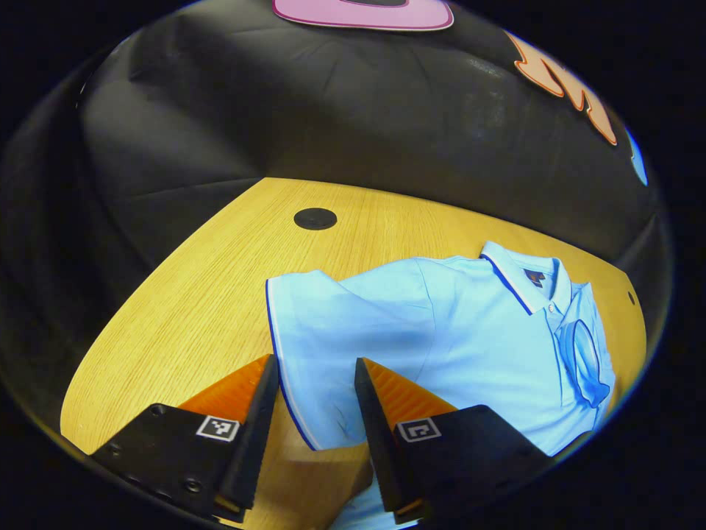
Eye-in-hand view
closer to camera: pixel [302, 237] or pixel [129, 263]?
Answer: pixel [302, 237]
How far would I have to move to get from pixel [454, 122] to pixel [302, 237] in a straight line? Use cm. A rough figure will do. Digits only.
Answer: 28
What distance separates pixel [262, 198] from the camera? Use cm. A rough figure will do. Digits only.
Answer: 29
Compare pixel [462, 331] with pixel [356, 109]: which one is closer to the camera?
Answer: pixel [462, 331]
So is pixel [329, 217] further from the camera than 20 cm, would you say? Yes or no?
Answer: yes
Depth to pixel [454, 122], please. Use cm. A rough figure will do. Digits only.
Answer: 25
